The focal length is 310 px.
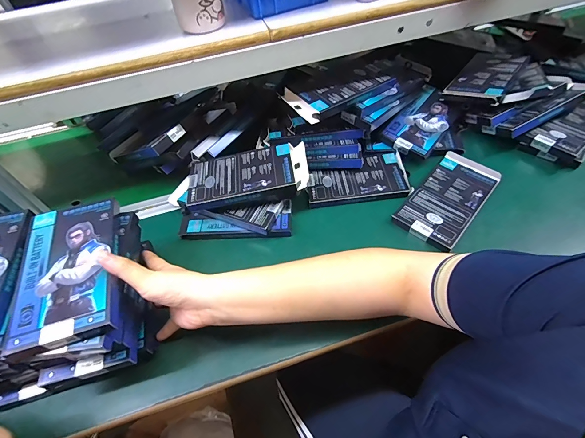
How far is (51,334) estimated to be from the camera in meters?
0.293

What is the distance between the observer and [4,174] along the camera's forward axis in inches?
17.37

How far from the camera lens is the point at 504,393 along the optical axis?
22.4cm

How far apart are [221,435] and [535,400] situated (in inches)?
29.05

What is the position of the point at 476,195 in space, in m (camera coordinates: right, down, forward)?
(0.290, -0.037, 0.491)

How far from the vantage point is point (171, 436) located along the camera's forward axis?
75.0 centimetres

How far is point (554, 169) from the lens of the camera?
535 millimetres

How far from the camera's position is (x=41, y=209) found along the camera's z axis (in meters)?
0.495

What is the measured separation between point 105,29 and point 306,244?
22.46 inches

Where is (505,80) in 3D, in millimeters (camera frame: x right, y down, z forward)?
(376, -245, 553)

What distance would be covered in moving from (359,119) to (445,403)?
0.409 meters

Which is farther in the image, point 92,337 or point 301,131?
point 301,131

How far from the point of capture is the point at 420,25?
468mm

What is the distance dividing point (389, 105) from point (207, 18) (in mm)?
317

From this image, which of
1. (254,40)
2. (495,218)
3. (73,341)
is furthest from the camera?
(495,218)

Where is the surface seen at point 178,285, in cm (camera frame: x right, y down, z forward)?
(-12.1, 7.0, 33.2)

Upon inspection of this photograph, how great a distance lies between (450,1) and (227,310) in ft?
1.704

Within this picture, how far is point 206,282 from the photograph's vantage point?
335 mm

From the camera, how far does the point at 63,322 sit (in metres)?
0.299

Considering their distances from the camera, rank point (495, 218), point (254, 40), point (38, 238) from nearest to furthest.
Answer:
point (38, 238)
point (254, 40)
point (495, 218)

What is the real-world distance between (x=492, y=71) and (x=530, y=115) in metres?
0.111

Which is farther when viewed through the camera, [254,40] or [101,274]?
[254,40]

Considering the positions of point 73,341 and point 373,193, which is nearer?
point 73,341
